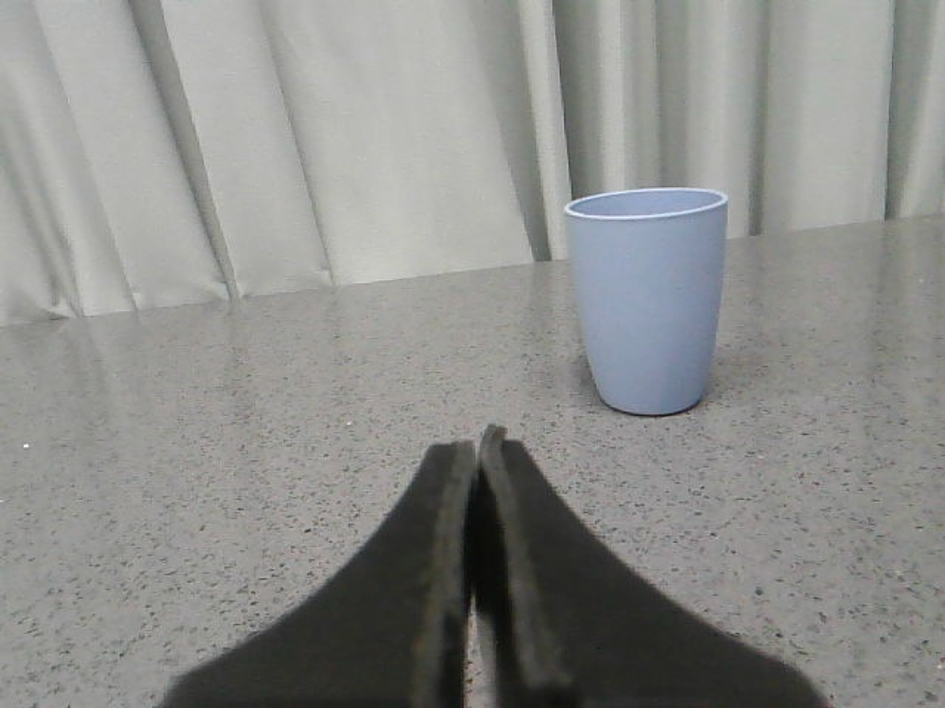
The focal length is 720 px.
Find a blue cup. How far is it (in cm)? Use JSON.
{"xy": [647, 247], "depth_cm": 32.9}
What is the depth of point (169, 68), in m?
0.619
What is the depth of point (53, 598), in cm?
27.5
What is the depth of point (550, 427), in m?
0.367
